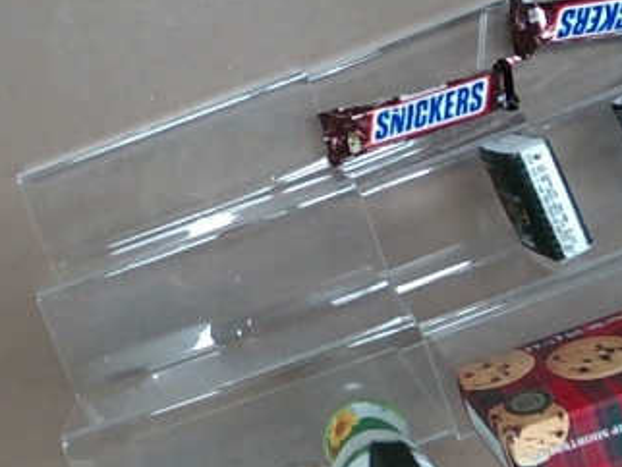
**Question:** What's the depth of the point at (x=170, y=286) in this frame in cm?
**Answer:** Approximately 55.1 cm.

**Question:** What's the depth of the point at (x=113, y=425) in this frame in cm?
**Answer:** Maybe 49.4 cm.

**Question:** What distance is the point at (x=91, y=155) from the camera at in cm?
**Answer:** Roughly 55.2 cm from the viewpoint.

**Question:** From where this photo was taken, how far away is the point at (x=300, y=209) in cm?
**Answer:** That's 51.0 cm.

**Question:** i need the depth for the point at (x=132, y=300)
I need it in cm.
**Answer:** It's roughly 53.8 cm from the lens.

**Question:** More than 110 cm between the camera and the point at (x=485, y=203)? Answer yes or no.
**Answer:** No.

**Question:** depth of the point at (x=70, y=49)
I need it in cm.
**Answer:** Roughly 53.8 cm.

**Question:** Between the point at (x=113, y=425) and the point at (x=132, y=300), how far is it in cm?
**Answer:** My estimate is 8.9 cm.

